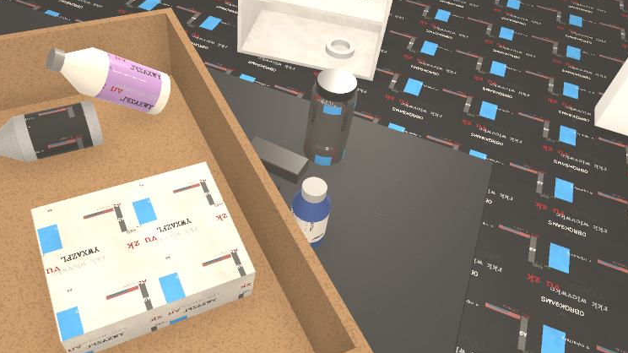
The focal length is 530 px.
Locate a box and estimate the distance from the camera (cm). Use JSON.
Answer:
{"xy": [139, 257], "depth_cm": 57.1}

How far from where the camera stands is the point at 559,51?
7.586 feet

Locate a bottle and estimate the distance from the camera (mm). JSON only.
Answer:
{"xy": [312, 209], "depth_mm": 635}

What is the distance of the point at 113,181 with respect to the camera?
2.361 ft

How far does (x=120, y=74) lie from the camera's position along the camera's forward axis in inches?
28.74

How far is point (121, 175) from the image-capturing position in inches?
28.71

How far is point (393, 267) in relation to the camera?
0.686 m

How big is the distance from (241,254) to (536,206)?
4.397 feet

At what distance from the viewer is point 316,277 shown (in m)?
0.523

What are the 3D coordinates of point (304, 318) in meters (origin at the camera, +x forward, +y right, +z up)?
(0.594, -0.011, -0.159)

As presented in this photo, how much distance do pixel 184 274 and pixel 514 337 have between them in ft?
3.536

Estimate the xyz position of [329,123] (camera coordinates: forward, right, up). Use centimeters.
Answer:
(72.3, 2.1, 7.1)

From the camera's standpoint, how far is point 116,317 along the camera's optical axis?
0.529 metres

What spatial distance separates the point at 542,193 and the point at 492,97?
47.3cm

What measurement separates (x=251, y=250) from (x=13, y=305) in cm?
27.8

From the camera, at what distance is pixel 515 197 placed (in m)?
1.705
